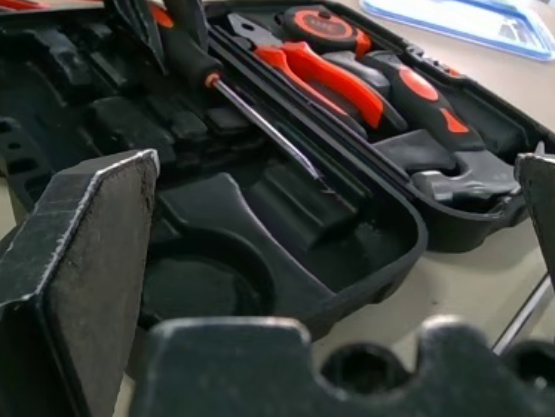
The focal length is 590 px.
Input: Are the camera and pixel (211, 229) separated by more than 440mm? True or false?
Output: false
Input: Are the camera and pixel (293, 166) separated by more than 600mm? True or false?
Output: false
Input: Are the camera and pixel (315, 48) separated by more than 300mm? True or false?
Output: true
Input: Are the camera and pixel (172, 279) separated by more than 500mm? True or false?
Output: false
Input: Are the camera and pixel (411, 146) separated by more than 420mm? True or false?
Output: false
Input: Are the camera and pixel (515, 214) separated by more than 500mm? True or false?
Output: false
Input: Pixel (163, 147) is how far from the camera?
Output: Pixel (163, 147) sits about 266mm away.
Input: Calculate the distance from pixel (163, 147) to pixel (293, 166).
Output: I get 61mm.
